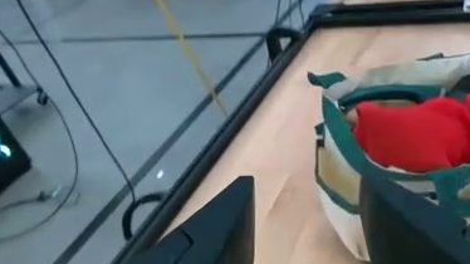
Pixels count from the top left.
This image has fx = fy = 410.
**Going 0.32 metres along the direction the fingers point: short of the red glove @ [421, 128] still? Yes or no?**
no

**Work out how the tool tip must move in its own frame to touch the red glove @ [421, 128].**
The TCP reaches the red glove @ [421, 128] after a tool-frame translation of 100 millimetres to the right, 51 millimetres down and 172 millimetres forward.

